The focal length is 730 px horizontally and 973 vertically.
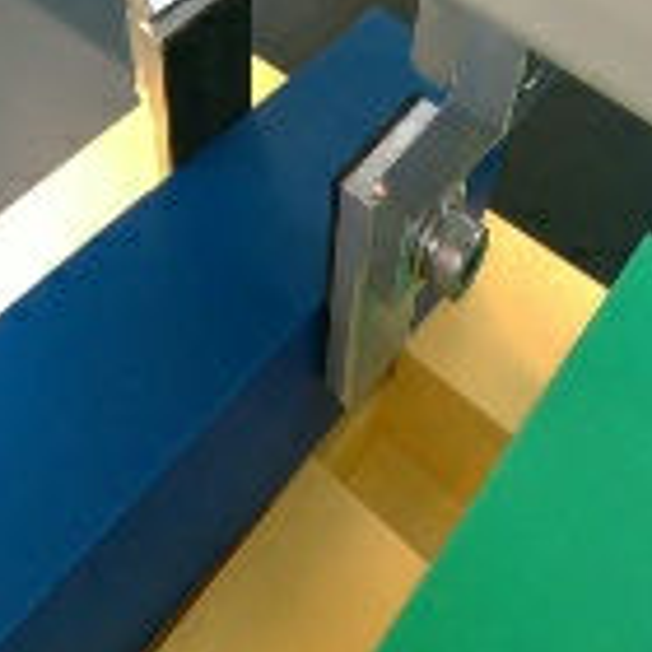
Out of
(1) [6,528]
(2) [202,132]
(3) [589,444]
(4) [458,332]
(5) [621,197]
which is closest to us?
(1) [6,528]

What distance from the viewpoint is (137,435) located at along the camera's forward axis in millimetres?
115

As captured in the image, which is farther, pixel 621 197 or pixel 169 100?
pixel 621 197

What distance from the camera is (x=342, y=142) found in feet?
0.532

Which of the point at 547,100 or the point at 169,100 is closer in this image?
the point at 169,100

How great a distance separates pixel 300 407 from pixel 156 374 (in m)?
0.034

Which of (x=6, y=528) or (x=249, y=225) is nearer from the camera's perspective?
(x=6, y=528)

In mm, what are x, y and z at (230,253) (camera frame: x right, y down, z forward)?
(-19, -10, 140)

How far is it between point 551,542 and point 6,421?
0.089 meters

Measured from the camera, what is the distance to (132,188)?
0.194 metres

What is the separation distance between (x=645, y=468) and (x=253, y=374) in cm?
6.6

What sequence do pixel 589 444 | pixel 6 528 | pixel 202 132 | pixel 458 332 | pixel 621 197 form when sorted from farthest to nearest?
pixel 621 197 → pixel 458 332 → pixel 202 132 → pixel 589 444 → pixel 6 528

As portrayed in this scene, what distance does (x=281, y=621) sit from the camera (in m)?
0.134

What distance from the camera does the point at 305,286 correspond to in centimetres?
13.7

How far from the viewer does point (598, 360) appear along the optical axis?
0.456 ft

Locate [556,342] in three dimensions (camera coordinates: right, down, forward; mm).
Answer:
(54, 3, 180)

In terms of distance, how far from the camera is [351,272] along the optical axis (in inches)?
4.98

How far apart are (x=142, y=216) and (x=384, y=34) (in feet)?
0.242

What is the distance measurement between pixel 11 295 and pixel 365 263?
0.309 ft

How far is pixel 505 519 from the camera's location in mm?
119

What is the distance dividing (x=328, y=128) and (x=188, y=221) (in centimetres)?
3.8

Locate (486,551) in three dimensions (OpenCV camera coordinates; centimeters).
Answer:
(2.5, 2.7, 11.5)

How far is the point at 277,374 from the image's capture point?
0.132m
